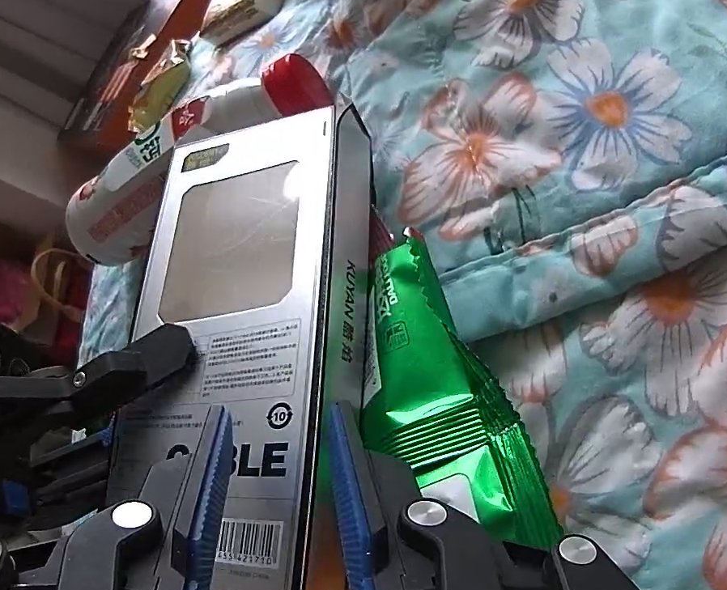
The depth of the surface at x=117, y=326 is 12.8 inches.
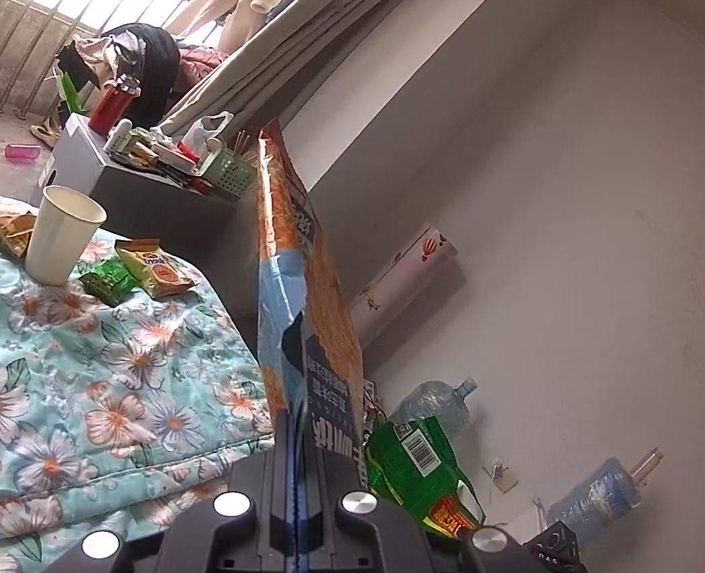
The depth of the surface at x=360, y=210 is 68.6 inches.
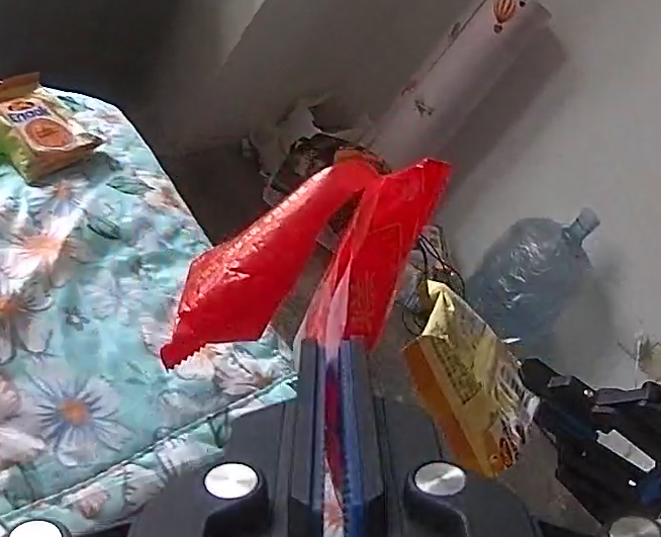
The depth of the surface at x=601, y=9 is 57.0 inches.
